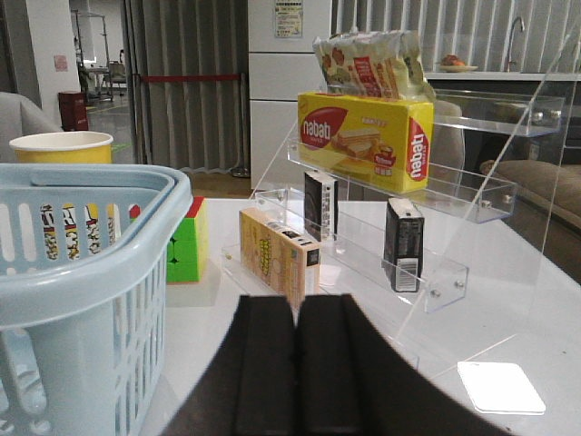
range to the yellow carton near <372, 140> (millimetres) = 490
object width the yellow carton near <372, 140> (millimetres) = 94
